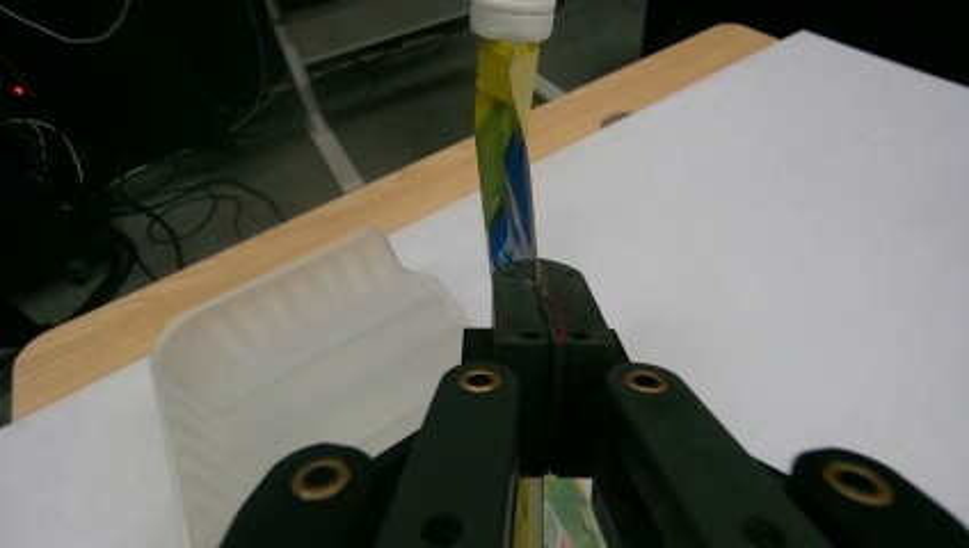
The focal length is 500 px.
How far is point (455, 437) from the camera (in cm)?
6.1
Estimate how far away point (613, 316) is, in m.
0.326
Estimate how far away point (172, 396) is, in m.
0.220
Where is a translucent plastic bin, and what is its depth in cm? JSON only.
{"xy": [300, 364], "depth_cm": 25.8}
